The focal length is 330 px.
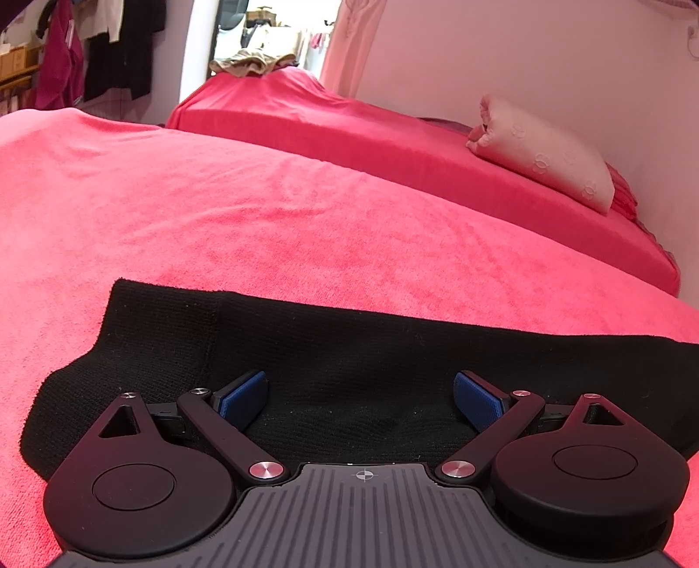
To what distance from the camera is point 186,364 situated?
0.128 meters

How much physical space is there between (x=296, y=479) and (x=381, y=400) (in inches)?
3.46

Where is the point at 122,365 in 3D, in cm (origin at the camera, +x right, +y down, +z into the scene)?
(-10.7, 3.2, 11.6)

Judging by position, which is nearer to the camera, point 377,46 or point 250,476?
point 250,476

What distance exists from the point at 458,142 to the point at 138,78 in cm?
167.5

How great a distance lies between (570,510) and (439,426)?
96 millimetres

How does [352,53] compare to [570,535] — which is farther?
[352,53]

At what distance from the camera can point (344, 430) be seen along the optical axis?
0.423 feet

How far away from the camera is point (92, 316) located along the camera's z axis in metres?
0.149

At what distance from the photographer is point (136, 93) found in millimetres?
1208

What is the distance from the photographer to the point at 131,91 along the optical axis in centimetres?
117.2

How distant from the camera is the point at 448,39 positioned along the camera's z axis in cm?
102.1

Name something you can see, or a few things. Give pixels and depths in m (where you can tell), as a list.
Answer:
- pale embossed pillow (542, 153): 0.759 m
- wide black band (350, 350)
- pink bedcover (262, 219): 0.262 m

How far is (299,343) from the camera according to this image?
0.149 m

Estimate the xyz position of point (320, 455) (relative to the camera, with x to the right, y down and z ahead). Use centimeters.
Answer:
(-1.6, 6.4, 11.8)

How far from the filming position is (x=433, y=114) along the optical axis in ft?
4.072

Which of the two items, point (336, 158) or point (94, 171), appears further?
point (336, 158)

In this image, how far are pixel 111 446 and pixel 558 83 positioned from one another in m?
1.653
